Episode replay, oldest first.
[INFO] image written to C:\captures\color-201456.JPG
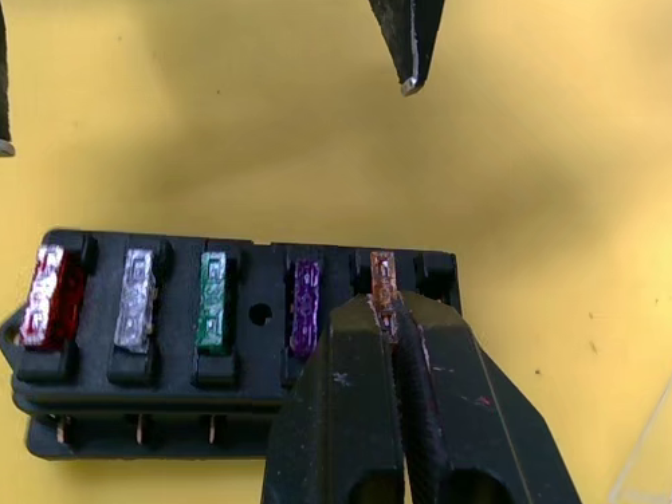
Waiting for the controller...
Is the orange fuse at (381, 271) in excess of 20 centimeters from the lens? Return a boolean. False
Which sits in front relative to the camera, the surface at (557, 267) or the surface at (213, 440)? Between the surface at (213, 440) and the surface at (557, 267), the nearer to the camera turns out to be the surface at (213, 440).
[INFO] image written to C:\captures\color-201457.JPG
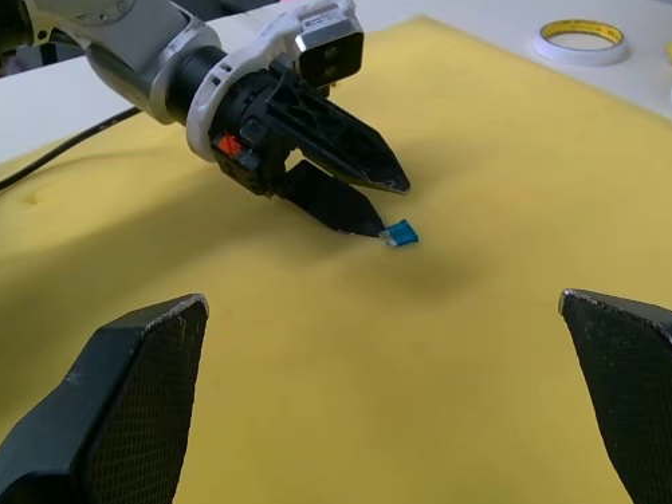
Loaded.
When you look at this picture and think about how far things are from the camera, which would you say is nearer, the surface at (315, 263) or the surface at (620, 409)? Between the surface at (315, 263) and the surface at (620, 409), the one more in the foreground is the surface at (620, 409).
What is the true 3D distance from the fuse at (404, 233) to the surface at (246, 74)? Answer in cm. distance from the fuse at (404, 233) to the surface at (246, 74) is roughly 12.5 centimeters
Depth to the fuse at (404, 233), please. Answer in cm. The fuse at (404, 233) appears at a camera distance of 31.2 centimeters.
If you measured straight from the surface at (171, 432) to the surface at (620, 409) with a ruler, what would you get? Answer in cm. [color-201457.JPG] In the real scene, the surface at (171, 432) and the surface at (620, 409) are separated by 7.1 centimeters, point to point.
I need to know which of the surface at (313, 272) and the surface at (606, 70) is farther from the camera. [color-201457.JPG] Of the two, the surface at (313, 272) and the surface at (606, 70), the farther is the surface at (606, 70).
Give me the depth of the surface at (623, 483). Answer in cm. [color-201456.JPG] The camera is separated from the surface at (623, 483) by 14.2 centimeters.
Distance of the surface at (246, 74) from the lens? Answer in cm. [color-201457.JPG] From where the picture was taken, the surface at (246, 74) is about 27.2 centimeters away.
